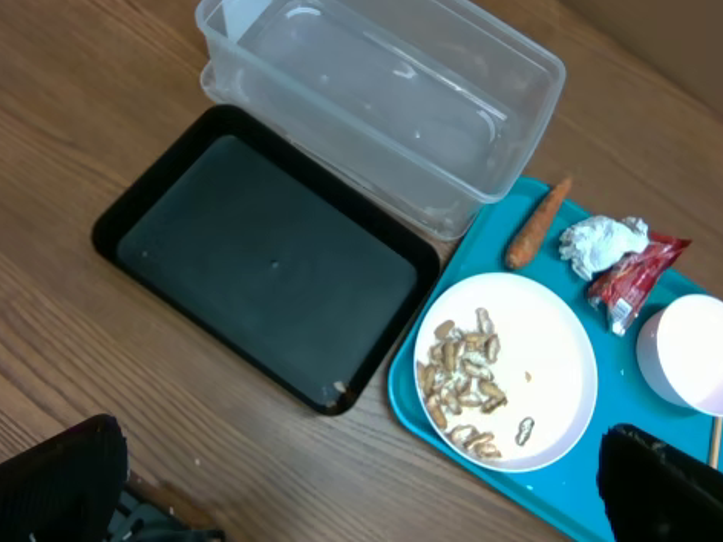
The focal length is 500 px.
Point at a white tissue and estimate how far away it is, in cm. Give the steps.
Position in the image: (599, 238)
Edges: (569, 259), (640, 220)
Size in pixels = √((640 − 569)² + (259 − 220)²) = 81 px
Physical size ≈ 8.5 cm
Depth = focal length × physical size / size in pixels = 500 × 8.5 / 81 = 52.5 cm
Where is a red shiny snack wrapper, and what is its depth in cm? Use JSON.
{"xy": [624, 287], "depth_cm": 51.4}
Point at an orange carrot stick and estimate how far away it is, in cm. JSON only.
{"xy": [527, 241], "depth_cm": 50.6}
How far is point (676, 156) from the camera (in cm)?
61.6
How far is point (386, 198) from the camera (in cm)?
50.9
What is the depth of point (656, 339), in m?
0.485
